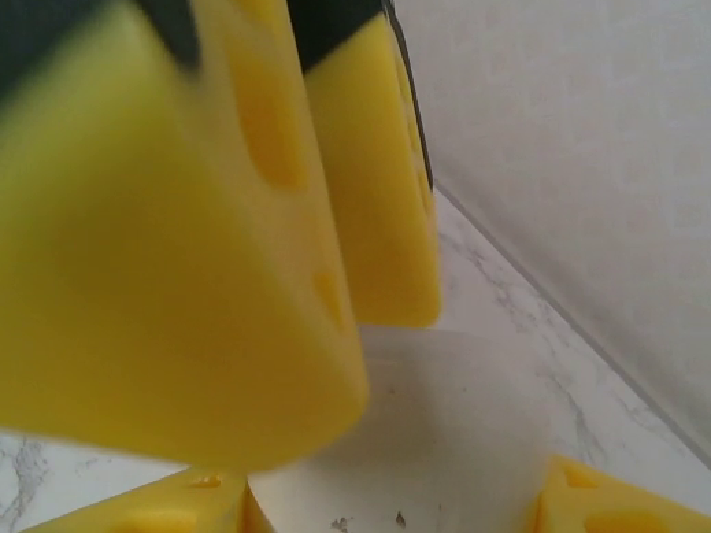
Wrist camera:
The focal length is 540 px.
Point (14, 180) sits 3.4 cm from the camera.
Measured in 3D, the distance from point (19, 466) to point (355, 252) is 33.7 cm.
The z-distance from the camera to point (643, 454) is 46.0 cm.
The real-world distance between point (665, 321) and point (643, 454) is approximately 12.9 cm.
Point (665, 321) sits 50.0 cm from the camera.
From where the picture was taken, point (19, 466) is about 33.2 cm away.
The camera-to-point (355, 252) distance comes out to 9.3 cm.
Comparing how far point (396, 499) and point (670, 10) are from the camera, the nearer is point (396, 499).
